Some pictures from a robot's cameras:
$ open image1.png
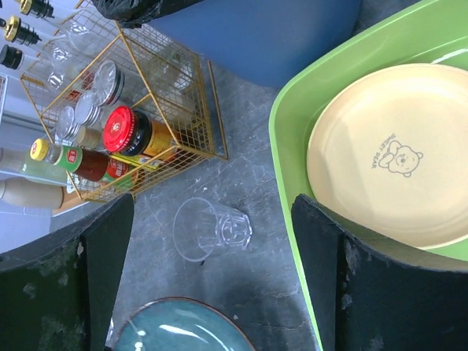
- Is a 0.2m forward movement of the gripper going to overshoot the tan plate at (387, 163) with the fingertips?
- yes
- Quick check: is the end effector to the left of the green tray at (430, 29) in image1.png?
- yes
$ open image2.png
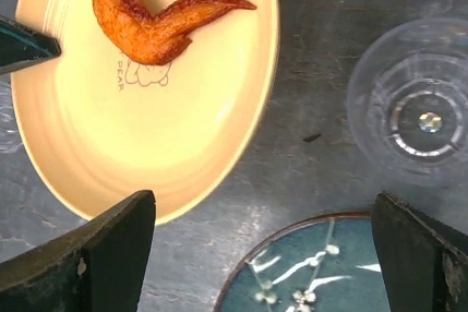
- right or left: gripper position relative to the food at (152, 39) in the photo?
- right
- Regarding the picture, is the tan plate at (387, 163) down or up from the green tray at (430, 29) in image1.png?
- down
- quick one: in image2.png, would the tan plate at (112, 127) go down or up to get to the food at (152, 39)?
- up
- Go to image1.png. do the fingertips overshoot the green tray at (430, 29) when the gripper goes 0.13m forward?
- no
